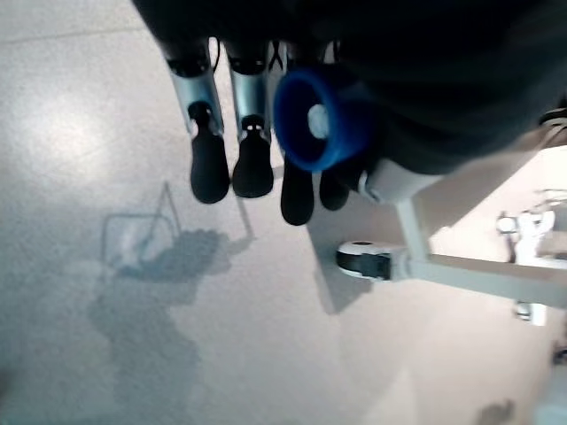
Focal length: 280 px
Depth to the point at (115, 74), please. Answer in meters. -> Depth: 0.440 m.
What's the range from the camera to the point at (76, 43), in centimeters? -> Approximately 41.6 cm.
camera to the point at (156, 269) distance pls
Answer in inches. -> Estimated at 18.1 in.
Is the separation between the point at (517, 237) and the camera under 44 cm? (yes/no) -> no
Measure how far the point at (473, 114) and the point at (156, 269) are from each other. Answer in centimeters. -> My estimate is 48.6 cm.
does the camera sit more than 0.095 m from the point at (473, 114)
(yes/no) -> no
